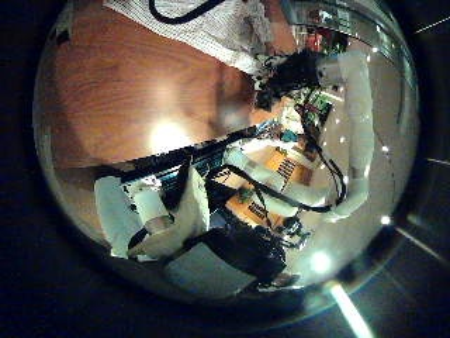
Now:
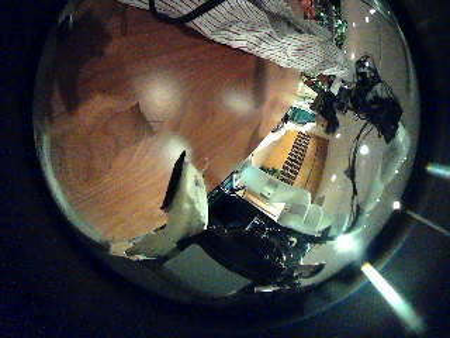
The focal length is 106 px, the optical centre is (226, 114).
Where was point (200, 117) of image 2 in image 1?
[228, 84]
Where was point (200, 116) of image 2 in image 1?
[228, 84]
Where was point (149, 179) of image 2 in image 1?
[205, 98]
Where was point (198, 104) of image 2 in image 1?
[229, 80]
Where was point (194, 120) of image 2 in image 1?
[227, 84]
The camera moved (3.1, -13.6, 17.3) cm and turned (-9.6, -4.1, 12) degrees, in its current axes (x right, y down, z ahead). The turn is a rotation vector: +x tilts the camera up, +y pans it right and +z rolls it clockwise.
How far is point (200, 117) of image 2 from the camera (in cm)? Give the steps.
Match in image 1: (228, 84)
Lens distortion: small
Without the rotation = (228, 84) rotated by (9.6, 4.1, -12) degrees = (227, 63)
Parallax in y = 63 - 117 = -54 px
Pixels from centre = 63 - 114 = -51 px
Depth = (focal length * move down - pixels from centre * move ahead) / parallax = (106 * (-13.6) - (-51) * 17.3) / (-54) = (-1441.6 - (-882.3)) / (-54) = -559.3 / (-54) = 10.4 cm
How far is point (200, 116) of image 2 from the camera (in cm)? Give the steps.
Match in image 1: (228, 84)
Lens distortion: small
Without the rotation = (228, 84) rotated by (9.6, 4.1, -12) degrees = (227, 63)
Parallax in y = 63 - 116 = -53 px
Pixels from centre = 63 - 114 = -51 px
Depth = (focal length * move down - pixels from centre * move ahead) / parallax = (106 * (-13.6) - (-51) * 17.3) / (-53) = (-1441.6 - (-882.3)) / (-53) = -559.3 / (-53) = 10.6 cm
